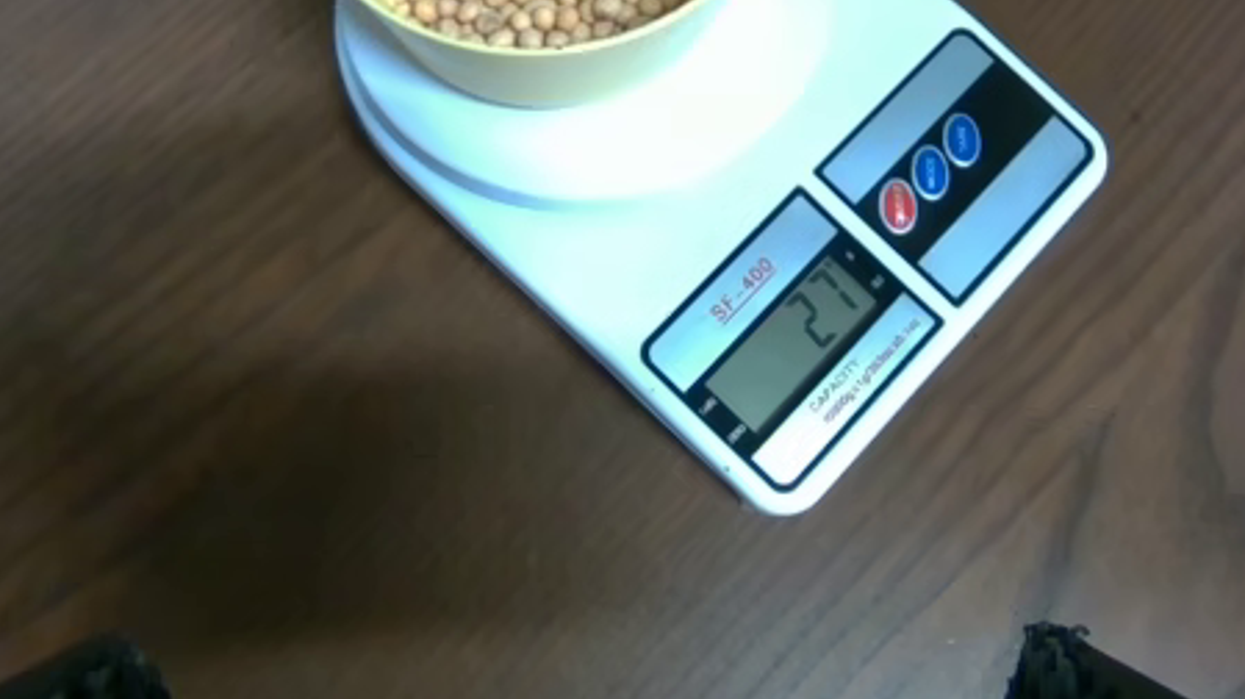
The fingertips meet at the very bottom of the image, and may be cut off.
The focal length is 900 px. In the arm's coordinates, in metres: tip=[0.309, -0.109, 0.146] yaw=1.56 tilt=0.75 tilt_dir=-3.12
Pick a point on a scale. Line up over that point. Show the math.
Scale: at (769, 220)
Going straight down, the gripper lands at: (601, 666)
Offset right in the image ≈ 0.046 m
Offset up in the image ≈ 0.120 m
Image right, in the arm's axes = (cos(yaw), sin(yaw)) = (cos(1.56), sin(1.56)) = (0.011, 1.000)
Image up, in the arm's axes = (-sin(yaw), cos(yaw)) = (-1.000, 0.011)
Move = offset right × image right + offset up × image up = 0.046 × (0.011, 1.000) + 0.120 × (-1.000, 0.011) = (-0.119, 0.047) m
Target = tip + move = (0.309, -0.109) + (-0.119, 0.047) = (0.190, -0.062) m
Length of the move = √((-0.119)² + 0.047²) = 0.128 m
Lined up already (within 0.02 m)? 0.128 ≥ 0.02, so no
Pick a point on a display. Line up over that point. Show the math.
Display: at (808, 331)
Going straight down, the gripper lands at: (601, 666)
Offset right in the image ≈ 0.056 m
Offset up in the image ≈ 0.089 m
Image right, in the arm's axes = (cos(yaw), sin(yaw)) = (cos(1.56), sin(1.56)) = (0.011, 1.000)
Image up, in the arm's axes = (-sin(yaw), cos(yaw)) = (-1.000, 0.011)
Move = offset right × image right + offset up × image up = 0.056 × (0.011, 1.000) + 0.089 × (-1.000, 0.011) = (-0.088, 0.057) m
Target = tip + move = (0.309, -0.109) + (-0.088, 0.057) = (0.221, -0.052) m
Length of the move = √((-0.088)² + 0.057²) = 0.105 m
Lined up already (within 0.02 m)? 0.105 ≥ 0.02, so no
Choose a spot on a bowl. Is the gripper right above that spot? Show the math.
Bowl: at (586, 67)
Going straight down, the gripper lands at: (601, 666)
Offset right in the image ≈ -0.003 m
Offset up in the image ≈ 0.130 m
Image right, in the arm's axes = (cos(yaw), sin(yaw)) = (cos(1.56), sin(1.56)) = (0.011, 1.000)
Image up, in the arm's axes = (-sin(yaw), cos(yaw)) = (-1.000, 0.011)
Move = offset right × image right + offset up × image up = -0.003 × (0.011, 1.000) + 0.130 × (-1.000, 0.011) = (-0.130, -0.002) m
Target = tip + move = (0.309, -0.109) + (-0.130, -0.002) = (0.179, -0.111) m
Length of the move = √((-0.130)² + (-0.002)²) = 0.130 m
Lined up (within 0.02 m)? 0.130 ≥ 0.02, so no
